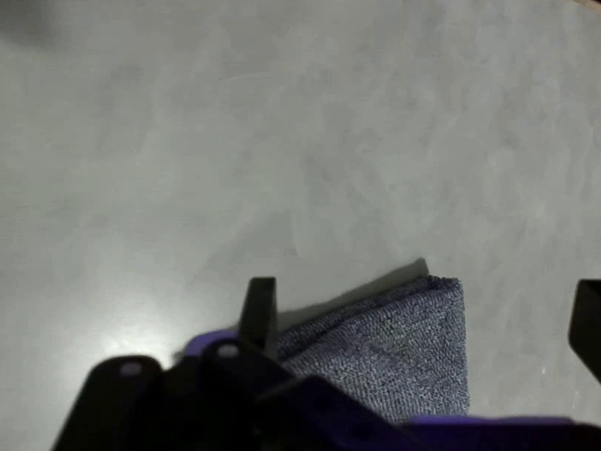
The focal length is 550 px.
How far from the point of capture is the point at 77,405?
99 mm

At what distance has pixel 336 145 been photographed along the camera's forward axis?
36.0cm

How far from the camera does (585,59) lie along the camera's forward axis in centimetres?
56.9

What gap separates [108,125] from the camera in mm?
267

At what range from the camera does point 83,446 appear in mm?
88

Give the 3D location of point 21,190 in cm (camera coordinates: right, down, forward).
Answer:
(-12.2, -1.5, 24.7)

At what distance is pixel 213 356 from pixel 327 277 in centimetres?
25.7

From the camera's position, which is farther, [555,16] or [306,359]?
[555,16]

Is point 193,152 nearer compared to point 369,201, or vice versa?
point 193,152

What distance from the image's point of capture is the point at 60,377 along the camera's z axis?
0.870 ft

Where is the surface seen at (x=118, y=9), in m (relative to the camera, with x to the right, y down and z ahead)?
(-0.085, -0.102, 0.264)

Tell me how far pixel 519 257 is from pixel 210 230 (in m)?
0.35

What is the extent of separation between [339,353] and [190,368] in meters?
0.21

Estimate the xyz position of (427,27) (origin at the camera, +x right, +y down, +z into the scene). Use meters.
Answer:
(0.094, -0.146, 0.403)

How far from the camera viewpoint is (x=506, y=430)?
0.301ft

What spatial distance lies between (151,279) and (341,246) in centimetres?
13.6

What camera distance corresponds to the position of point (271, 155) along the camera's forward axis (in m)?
0.33

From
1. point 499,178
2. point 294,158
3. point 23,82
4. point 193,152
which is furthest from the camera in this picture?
point 499,178

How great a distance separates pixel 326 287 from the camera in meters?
0.37

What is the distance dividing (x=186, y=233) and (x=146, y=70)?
0.279 ft

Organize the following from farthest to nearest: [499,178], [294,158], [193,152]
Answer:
[499,178]
[294,158]
[193,152]

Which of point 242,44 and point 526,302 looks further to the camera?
point 526,302

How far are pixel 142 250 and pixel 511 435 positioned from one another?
227 millimetres
